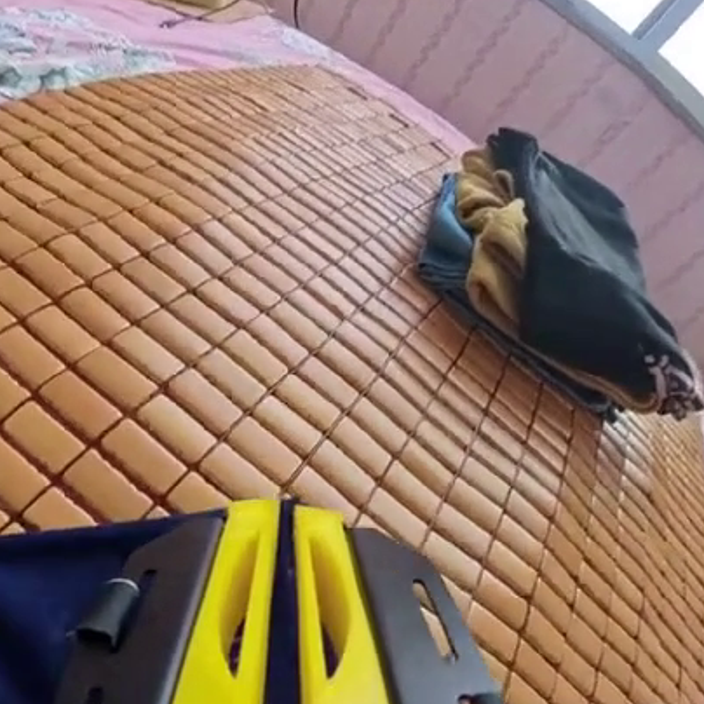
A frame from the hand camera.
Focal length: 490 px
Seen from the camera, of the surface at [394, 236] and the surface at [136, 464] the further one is the surface at [394, 236].
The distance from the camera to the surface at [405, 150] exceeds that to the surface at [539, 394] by 28.7 centimetres.
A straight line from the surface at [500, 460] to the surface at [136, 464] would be 29.6 centimetres long.
